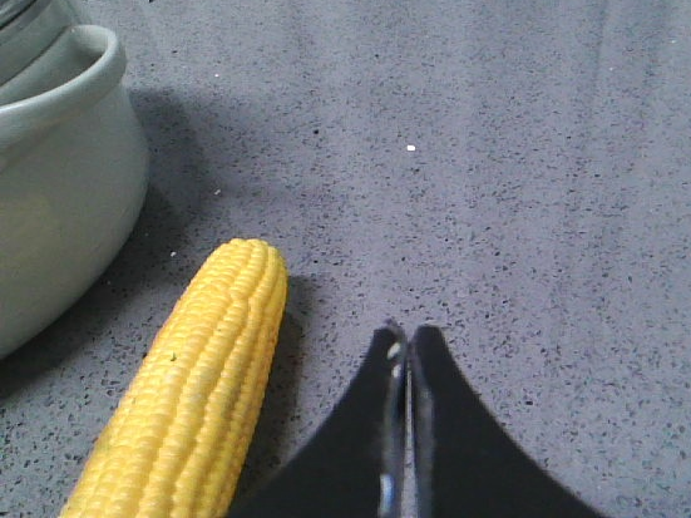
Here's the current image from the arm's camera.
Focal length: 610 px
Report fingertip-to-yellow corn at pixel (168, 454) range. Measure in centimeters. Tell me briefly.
Approximately 11.7 cm.

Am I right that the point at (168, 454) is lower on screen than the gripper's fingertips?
Yes.

